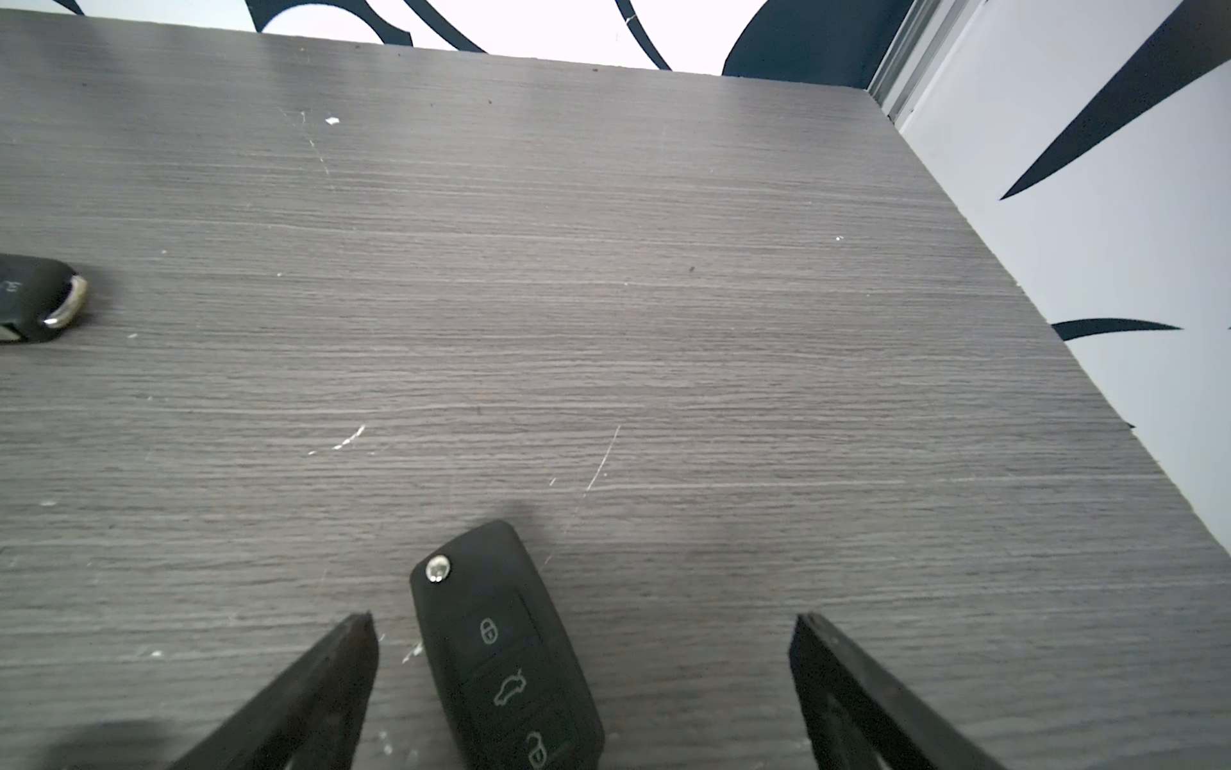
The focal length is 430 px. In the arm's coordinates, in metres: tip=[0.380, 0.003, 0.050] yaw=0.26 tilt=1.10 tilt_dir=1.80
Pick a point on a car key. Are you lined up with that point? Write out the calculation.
Car key: at (506, 669)
Going straight down, the gripper lands at: (593, 657)
Offset right in the picture ≈ -0.024 m
Offset up in the picture ≈ -0.004 m
Picture right, in the arm's axes = (cos(yaw), sin(yaw)) = (cos(0.26), sin(0.26)) = (0.966, 0.257)
Picture up, in the arm's axes = (-sin(yaw), cos(yaw)) = (-0.257, 0.966)
Move = offset right × picture right + offset up × picture up = -0.024 × (0.966, 0.257) + (-0.004) × (-0.257, 0.966) = (-0.022, -0.010) m
Target = tip + move = (0.380, 0.003) + (-0.022, -0.010) = (0.358, -0.007) m
Length of the move = √((-0.022)² + (-0.010)²) = 0.024 m
Lined up (within 0.02 m)? 0.024 ≥ 0.02, so no
